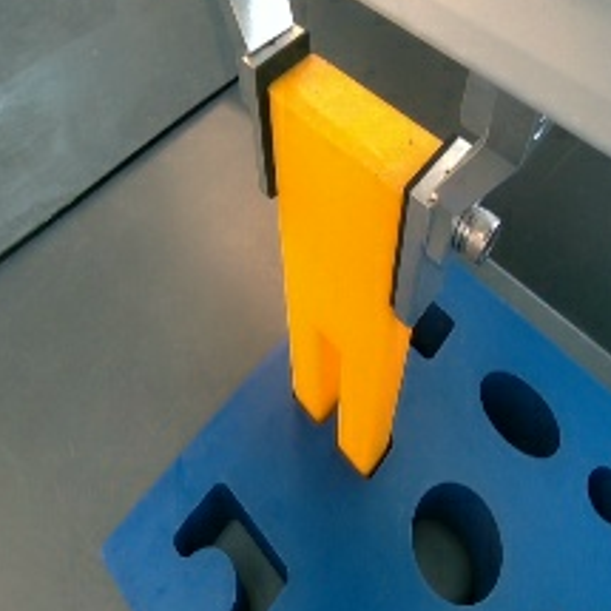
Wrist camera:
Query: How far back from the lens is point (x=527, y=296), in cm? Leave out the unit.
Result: 32.7
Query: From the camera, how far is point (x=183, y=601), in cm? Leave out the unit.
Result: 19.6
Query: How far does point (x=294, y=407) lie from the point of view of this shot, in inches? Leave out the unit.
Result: 9.4
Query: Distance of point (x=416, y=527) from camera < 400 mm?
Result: yes
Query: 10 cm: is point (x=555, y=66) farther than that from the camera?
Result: no
